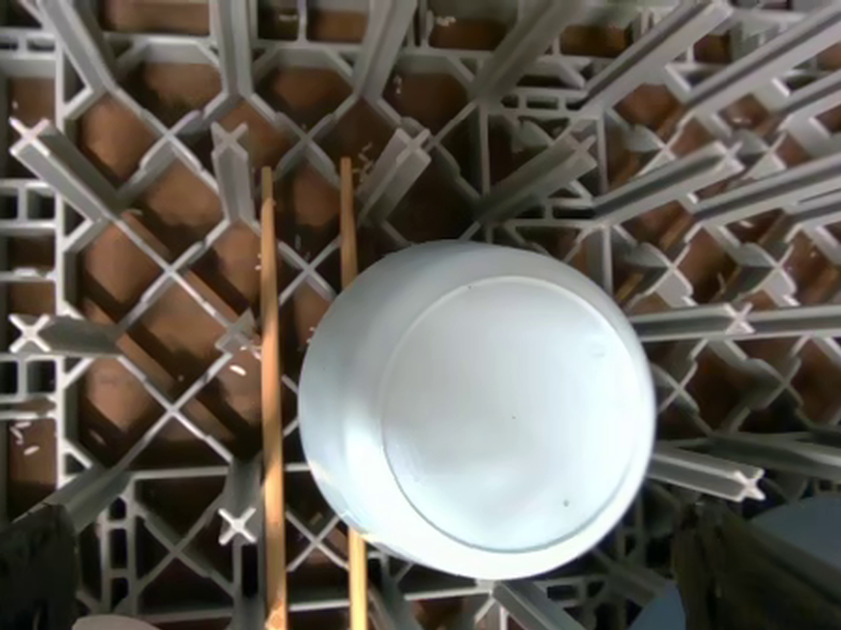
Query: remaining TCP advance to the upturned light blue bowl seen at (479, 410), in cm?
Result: 7.9 cm
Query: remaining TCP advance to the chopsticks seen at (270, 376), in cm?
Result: 13.5 cm
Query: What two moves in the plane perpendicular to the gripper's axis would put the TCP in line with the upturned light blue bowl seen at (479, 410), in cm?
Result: 3.3 cm to the right; 2.2 cm down
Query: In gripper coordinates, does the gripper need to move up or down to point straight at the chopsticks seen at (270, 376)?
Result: down
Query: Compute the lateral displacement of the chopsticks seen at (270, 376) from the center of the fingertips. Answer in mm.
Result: 37 mm to the left
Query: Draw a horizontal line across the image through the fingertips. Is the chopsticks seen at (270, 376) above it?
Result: yes
